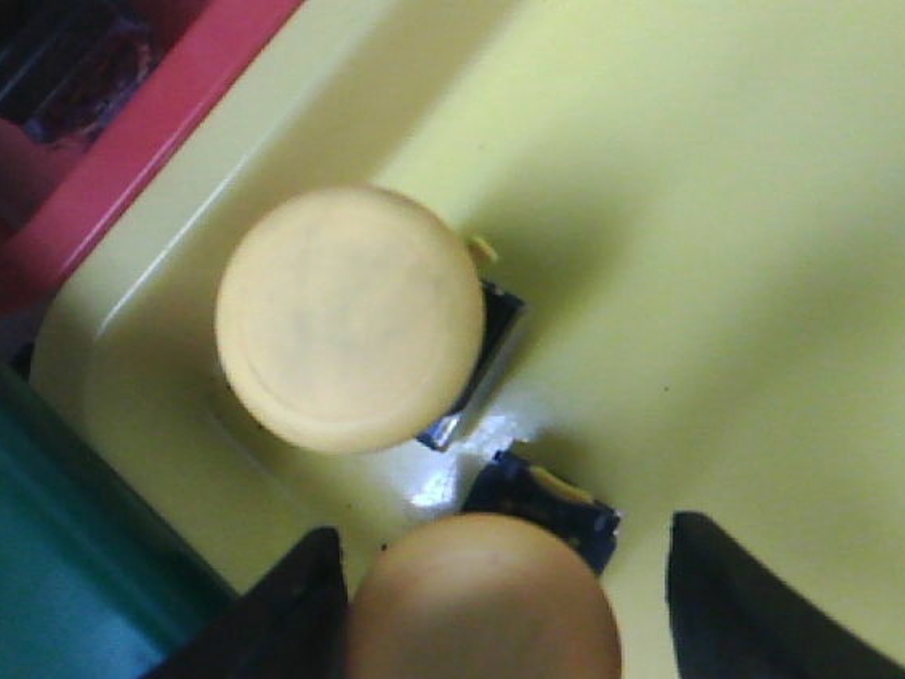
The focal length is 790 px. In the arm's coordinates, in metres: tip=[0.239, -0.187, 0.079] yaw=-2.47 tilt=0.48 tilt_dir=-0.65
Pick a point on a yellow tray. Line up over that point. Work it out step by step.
Yellow tray: pixel (745, 204)
Spot straight below the gripper: (520, 582)
Gap right in the image ≈ 0.045 m
Gap up in the image ≈ 0.074 m
Image right, in the arm's axes = (cos(yaw), sin(yaw)) = (cos(-2.47), sin(-2.47)) = (-0.783, -0.622)
Image up, in the arm's axes = (-sin(yaw), cos(yaw)) = (0.622, -0.783)
Move = gap right * image right + gap up * image up = 0.045 * (-0.783, -0.622) + 0.074 * (0.622, -0.783) = (0.011, -0.086) m
Goal = tip + move = (0.239, -0.187) + (0.011, -0.086) = (0.250, -0.273) m
Length of the move = sqrt(0.011^2 + (-0.086)^2) = 0.087 m
Lined up before the move (within 0.02 m)? 0.087 >= 0.02, so no
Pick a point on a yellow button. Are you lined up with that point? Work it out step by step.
Yellow button: pixel (349, 305)
Spot straight below the gripper: (520, 582)
Gap right in the image ≈ -0.022 m
Gap up in the image ≈ 0.041 m
Image right, in the arm's axes = (cos(yaw), sin(yaw)) = (cos(-2.47), sin(-2.47)) = (-0.783, -0.622)
Image up, in the arm's axes = (-sin(yaw), cos(yaw)) = (0.622, -0.783)
Move = gap right * image right + gap up * image up = -0.022 * (-0.783, -0.622) + 0.041 * (0.622, -0.783) = (0.043, -0.018) m
Goal = tip + move = (0.239, -0.187) + (0.043, -0.018) = (0.282, -0.205) m
Length of the move = sqrt(0.043^2 + (-0.018)^2) = 0.047 m
Lined up (within 0.02 m)? 0.047 >= 0.02, so no
